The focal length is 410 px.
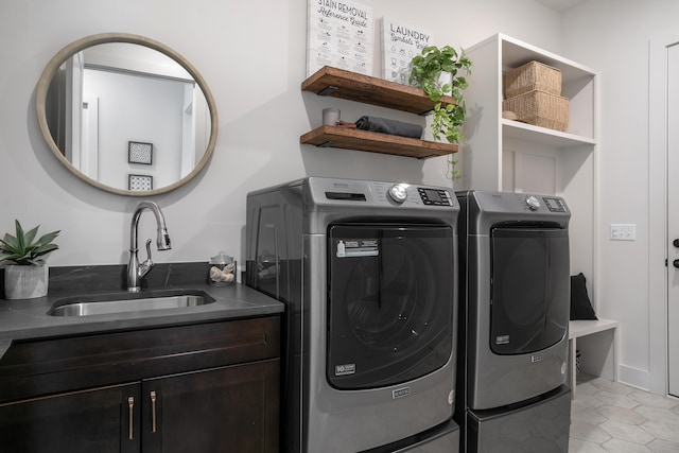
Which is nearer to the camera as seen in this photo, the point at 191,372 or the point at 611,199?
the point at 191,372

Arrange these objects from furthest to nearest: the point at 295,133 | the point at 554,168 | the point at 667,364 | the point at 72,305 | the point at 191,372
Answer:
the point at 554,168 > the point at 667,364 > the point at 295,133 > the point at 72,305 > the point at 191,372

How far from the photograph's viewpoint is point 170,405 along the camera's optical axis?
1.27 metres

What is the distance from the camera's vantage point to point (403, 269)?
1516 millimetres

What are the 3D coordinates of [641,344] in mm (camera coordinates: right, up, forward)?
(2104, -821, 2850)

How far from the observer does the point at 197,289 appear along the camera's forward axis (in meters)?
1.75

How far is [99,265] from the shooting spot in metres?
1.71

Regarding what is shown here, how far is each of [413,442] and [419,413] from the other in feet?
0.37

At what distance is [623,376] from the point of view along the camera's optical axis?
2938 millimetres

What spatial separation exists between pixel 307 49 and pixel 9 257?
163 cm

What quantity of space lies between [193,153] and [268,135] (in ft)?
1.30

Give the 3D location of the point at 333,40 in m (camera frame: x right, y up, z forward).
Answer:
(-0.03, 1.01, 2.23)

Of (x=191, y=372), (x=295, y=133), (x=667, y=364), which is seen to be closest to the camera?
(x=191, y=372)

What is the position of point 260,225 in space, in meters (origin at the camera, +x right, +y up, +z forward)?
(-0.35, 0.00, 1.80)

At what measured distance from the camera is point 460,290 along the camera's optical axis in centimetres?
179

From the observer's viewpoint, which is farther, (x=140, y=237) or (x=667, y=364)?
(x=667, y=364)

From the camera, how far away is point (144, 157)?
1.79 m

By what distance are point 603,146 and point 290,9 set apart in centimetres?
250

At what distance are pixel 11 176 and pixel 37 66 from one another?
0.45 metres

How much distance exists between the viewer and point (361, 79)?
2041 mm

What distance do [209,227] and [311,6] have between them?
1279 mm

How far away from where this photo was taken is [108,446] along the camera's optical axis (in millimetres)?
1184

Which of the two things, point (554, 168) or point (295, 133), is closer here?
point (295, 133)
